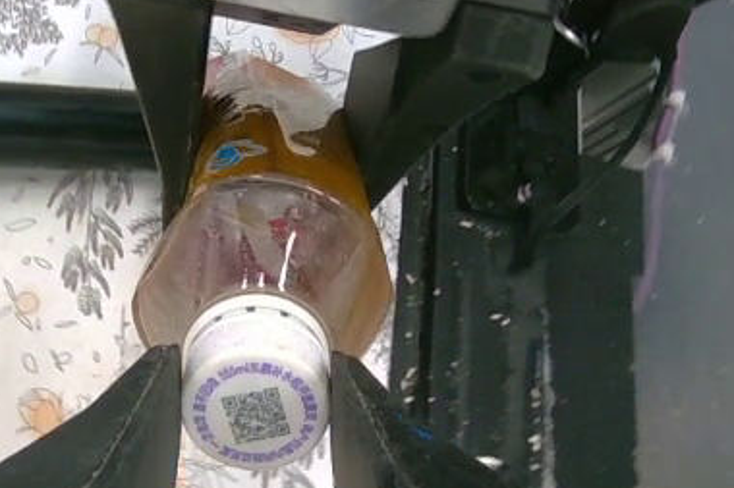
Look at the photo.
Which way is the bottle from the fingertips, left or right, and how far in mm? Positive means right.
2
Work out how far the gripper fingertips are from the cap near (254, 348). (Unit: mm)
9
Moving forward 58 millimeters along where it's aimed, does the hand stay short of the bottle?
No.
